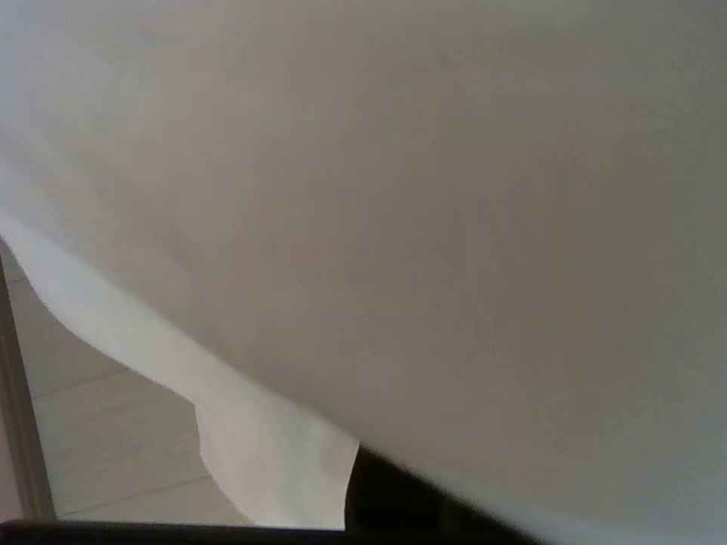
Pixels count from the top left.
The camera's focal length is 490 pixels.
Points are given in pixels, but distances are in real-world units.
Estimate the distance that separates the spot at x=139, y=482 and the spot at x=176, y=430.
=> 10.0 cm.
How far does the spot at x=142, y=462 lie from the point of view of this shot?
=> 77.2 cm.
Need depth of the spot at x=139, y=482 from the camera.
=> 77.4 cm.
How much is the distance from the spot at x=142, y=462 to the spot at x=151, y=409?
=> 8.4 cm.
Give me the range from the camera to the spot at x=151, y=409.
=> 77.1 cm.
From this vantage point, how far off is the spot at x=195, y=481?
=> 76.1 cm.
